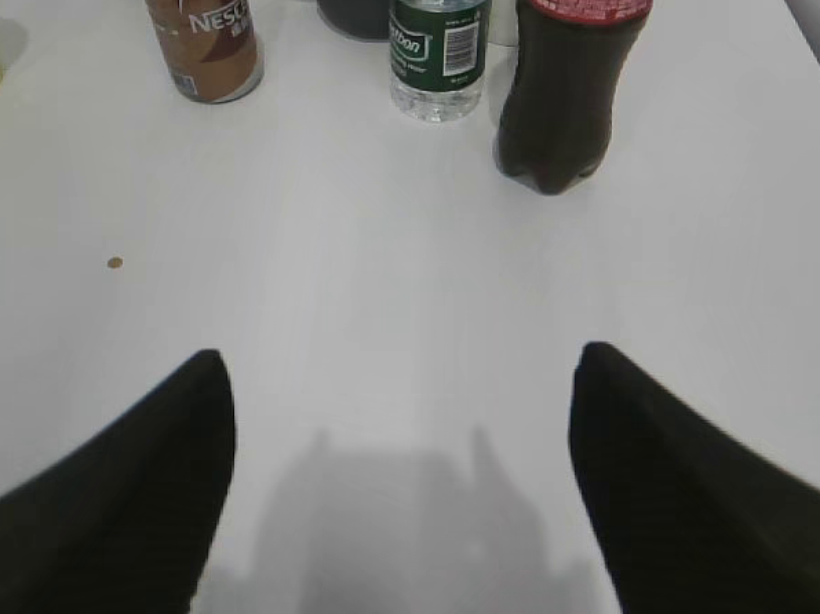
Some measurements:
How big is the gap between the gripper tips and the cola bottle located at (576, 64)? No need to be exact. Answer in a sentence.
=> The straight-line distance between the gripper tips and the cola bottle located at (576, 64) is 222 mm.
